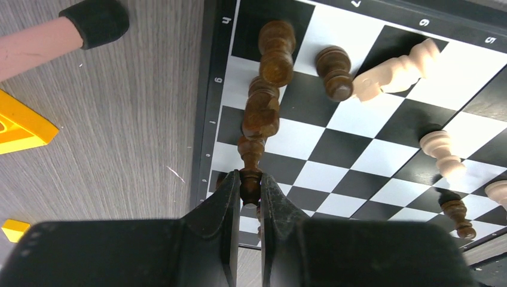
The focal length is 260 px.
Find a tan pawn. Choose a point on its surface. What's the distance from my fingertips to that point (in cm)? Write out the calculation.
Where the fingertips would meet: at (247, 176), depth: about 14.9 cm
Tan pawn: at (435, 142), depth: about 14.8 cm
Forward = object depth - fingertip depth = 14.8 - 14.9 = -0.1 cm
Right of the fingertips: about 10.8 cm
Down from the fingertips: about -2.0 cm
Straight-line distance = sqrt(forward^2 + right^2 + down^2) = sqrt((-0.1)^2 + 10.8^2 + (-2.0)^2) = 11.0 cm
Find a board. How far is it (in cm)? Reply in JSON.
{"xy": [351, 167], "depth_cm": 18.1}
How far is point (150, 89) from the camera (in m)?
0.166
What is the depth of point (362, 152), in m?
0.169
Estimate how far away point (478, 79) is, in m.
0.126
